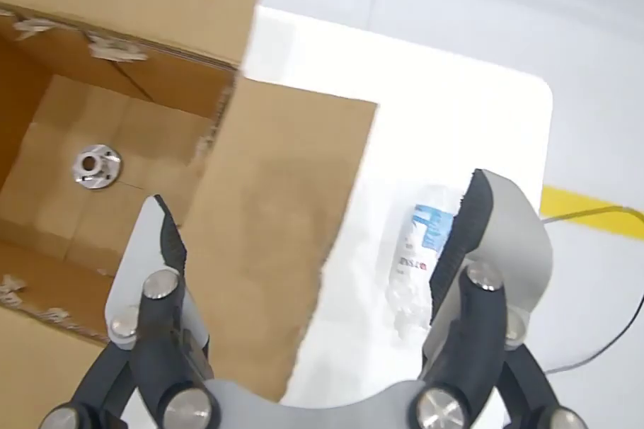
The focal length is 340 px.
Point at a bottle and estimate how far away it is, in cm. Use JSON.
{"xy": [422, 238], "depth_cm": 38.0}
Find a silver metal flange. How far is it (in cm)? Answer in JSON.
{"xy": [95, 168], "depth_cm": 41.2}
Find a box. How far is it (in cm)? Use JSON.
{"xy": [95, 12], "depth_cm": 28.2}
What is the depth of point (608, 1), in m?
1.270
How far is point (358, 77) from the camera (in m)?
0.460
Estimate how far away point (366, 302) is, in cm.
40.9
